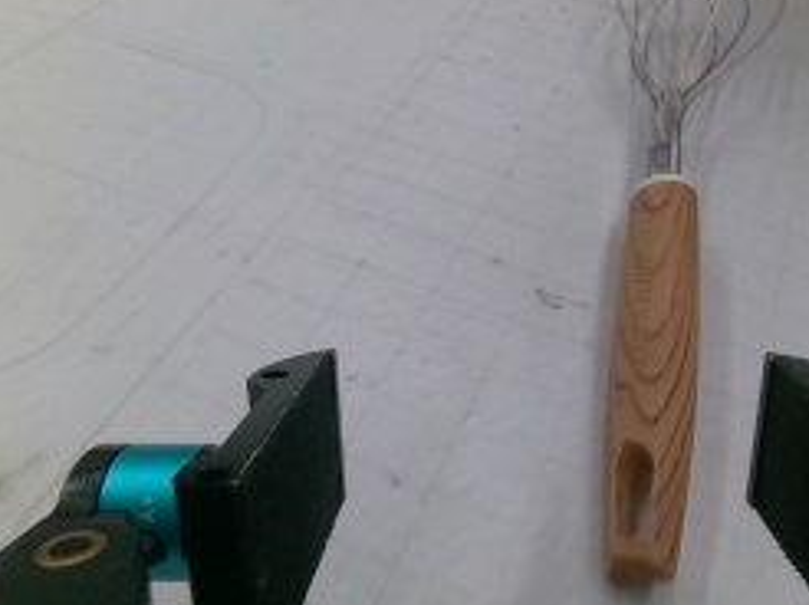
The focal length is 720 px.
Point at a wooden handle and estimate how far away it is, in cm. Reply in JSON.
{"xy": [652, 409], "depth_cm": 16.8}
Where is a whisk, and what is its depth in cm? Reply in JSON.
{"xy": [695, 31], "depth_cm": 32.3}
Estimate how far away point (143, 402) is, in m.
0.175
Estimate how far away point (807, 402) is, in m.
0.092
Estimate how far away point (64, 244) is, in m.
0.204
